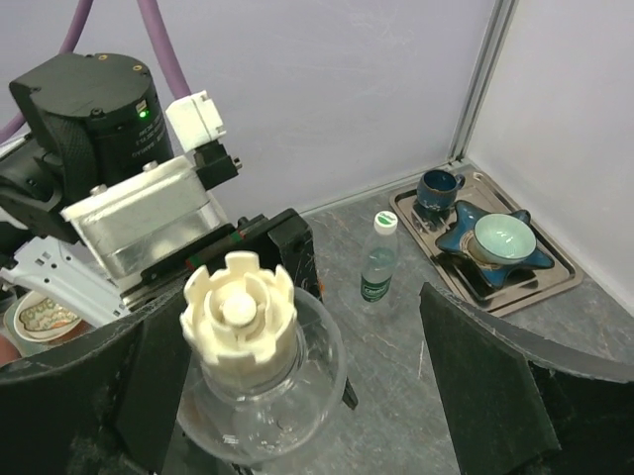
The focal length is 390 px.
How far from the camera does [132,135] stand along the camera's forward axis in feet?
0.646

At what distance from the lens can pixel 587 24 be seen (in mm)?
625

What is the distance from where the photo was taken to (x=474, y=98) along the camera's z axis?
0.878 meters

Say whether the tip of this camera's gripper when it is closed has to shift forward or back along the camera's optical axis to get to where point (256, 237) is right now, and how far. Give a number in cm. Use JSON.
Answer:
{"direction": "forward", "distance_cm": 4.5}

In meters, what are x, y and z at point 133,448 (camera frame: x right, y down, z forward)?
(-0.045, 0.051, 0.094)

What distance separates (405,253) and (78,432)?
74.8 centimetres

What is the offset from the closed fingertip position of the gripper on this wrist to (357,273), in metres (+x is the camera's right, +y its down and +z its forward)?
(0.084, 0.048, 0.608)

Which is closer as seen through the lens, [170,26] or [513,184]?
[170,26]

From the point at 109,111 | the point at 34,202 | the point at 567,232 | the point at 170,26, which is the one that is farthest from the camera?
the point at 567,232

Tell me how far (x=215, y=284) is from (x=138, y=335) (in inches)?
0.92

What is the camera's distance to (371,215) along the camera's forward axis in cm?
85.5

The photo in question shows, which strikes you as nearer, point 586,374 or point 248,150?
point 586,374

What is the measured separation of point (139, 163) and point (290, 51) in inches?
20.21

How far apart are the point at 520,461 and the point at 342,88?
29.02 inches

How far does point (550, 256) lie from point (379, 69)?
48.1cm

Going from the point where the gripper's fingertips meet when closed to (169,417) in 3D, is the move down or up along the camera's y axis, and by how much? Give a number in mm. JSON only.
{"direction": "down", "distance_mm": 34}

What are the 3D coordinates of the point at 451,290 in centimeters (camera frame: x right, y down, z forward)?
(25.4, 9.7, 72.3)

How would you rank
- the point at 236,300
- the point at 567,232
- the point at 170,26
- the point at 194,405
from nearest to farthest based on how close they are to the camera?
the point at 236,300 < the point at 194,405 < the point at 170,26 < the point at 567,232

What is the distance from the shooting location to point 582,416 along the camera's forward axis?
0.200 feet

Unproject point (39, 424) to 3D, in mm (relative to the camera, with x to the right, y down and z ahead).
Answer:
(-45, 30, 62)

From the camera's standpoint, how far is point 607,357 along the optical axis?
639mm

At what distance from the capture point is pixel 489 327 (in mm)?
98

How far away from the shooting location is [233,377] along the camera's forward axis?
0.113 m

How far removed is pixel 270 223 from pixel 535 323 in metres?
0.654

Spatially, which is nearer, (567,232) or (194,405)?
(194,405)

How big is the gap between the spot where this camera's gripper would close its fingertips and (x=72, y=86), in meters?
0.157

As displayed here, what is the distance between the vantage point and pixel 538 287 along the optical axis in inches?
28.49
